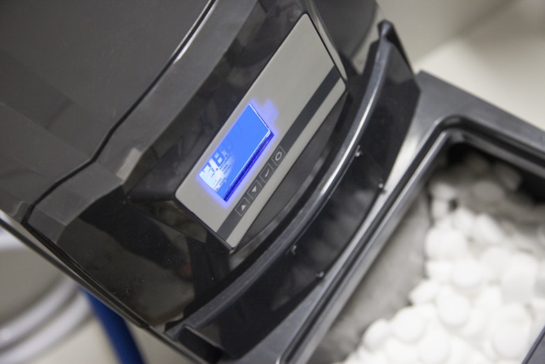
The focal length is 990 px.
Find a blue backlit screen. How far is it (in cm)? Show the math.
Position in the image: (236, 153)
Edge pixels: (213, 189), (259, 117)
Span in the image = √((259 - 213)² + (189 - 117)²) = 85 px
Physical span ≈ 4.8 cm
Distance from the camera = focal length · physical span / span in the image = 990 · 4.8 / 85 = 55.9 cm
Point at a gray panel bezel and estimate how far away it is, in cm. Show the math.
Position in the image: (267, 102)
Edge pixels: (209, 227), (319, 37)
Span in the image = √((319 - 209)² + (227 - 37)²) = 220 px
Physical span ≈ 12.7 cm
Distance from the camera = focal length · physical span / span in the image = 990 · 12.7 / 220 = 57.1 cm
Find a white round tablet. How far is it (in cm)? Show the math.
Position in the image: (511, 340)
Edge pixels: (491, 337), (528, 344)
Span in the image = √((528 - 491)² + (344 - 337)²) = 38 px
Physical span ≈ 2.5 cm
Distance from the camera = focal length · physical span / span in the image = 990 · 2.5 / 38 = 65.1 cm
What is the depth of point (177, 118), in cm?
52.0
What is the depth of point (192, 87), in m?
0.52
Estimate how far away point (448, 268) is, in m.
0.72
